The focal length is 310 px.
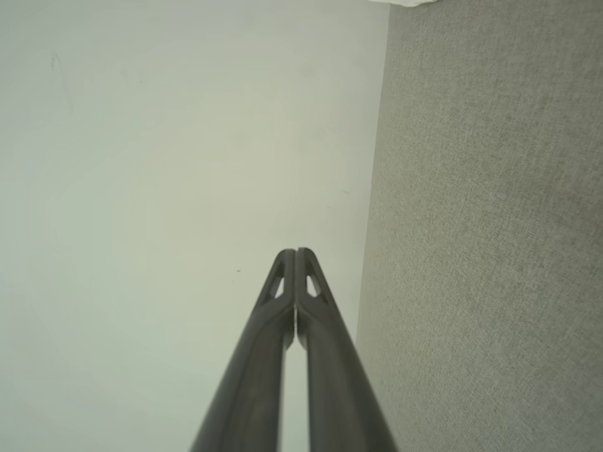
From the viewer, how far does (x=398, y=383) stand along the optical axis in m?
0.358

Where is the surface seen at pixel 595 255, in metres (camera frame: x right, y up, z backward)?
(0.129, -0.013, -0.129)

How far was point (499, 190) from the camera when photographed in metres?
0.185

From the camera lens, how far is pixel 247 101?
1.771 feet

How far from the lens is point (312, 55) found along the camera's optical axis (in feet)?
1.663

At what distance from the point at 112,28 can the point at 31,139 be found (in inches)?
10.09

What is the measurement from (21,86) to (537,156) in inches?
28.42

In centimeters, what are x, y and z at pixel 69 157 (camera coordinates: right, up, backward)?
(-43.4, 12.8, -57.2)

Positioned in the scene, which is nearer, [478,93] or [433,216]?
[478,93]

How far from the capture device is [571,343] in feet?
0.465

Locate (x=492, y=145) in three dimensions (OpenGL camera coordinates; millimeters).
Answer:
(120, 51, -190)

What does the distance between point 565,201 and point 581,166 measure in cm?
1.8

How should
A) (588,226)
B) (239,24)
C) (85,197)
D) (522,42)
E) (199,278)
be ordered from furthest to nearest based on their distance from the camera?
(199,278) → (85,197) → (239,24) → (522,42) → (588,226)

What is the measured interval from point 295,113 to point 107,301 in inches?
23.55

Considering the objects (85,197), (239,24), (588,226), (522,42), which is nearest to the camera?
(588,226)

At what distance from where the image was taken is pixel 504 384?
0.614ft

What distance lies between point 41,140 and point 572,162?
741 mm

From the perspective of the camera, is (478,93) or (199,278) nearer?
(478,93)

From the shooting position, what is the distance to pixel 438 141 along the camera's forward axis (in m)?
0.258

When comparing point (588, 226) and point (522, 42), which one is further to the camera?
point (522, 42)

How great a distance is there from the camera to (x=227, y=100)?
53.9cm

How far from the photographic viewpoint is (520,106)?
0.547ft

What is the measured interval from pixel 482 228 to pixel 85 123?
0.641m
